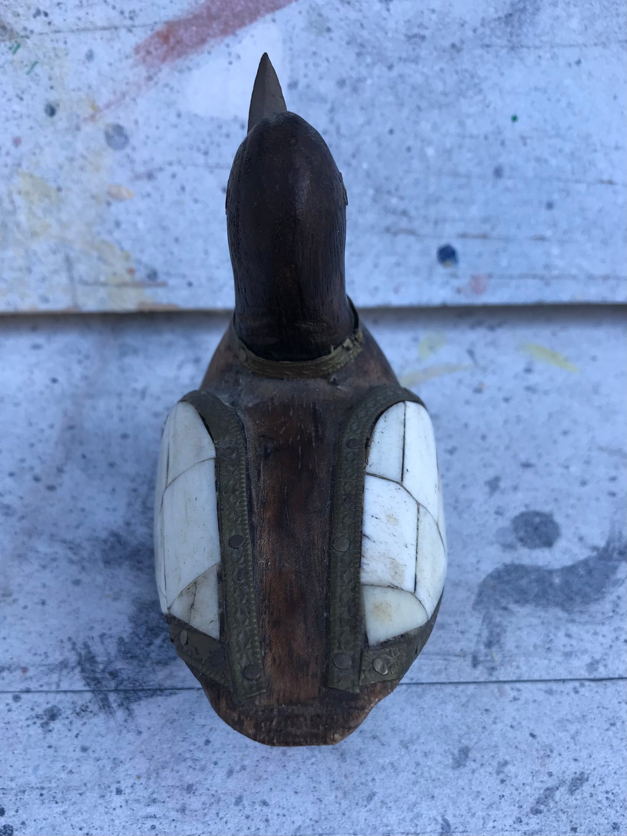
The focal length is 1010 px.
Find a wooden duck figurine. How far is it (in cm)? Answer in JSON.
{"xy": [295, 470], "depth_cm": 23.4}
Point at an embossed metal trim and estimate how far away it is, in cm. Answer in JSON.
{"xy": [234, 544], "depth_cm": 22.4}
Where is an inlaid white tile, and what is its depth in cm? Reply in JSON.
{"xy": [189, 527], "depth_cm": 23.2}
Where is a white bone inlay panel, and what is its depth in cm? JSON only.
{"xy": [402, 525], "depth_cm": 23.0}
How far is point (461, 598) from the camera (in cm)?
29.1
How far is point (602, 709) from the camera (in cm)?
27.3
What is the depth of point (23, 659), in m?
0.277
